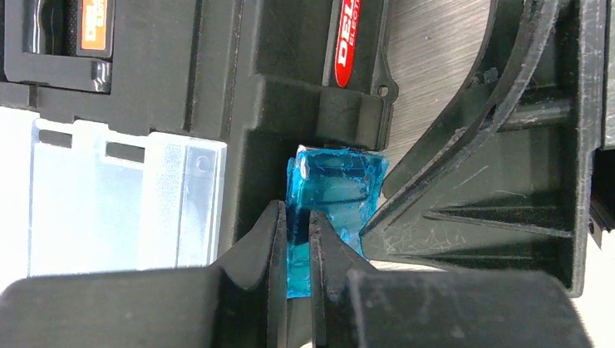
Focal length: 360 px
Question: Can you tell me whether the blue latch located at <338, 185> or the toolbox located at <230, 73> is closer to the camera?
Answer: toolbox

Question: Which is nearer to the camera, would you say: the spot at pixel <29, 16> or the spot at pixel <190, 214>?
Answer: spot at pixel <190, 214>

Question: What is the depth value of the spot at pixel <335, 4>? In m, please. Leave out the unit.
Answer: 0.163

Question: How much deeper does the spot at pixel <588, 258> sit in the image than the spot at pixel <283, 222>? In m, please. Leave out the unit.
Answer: 0.147

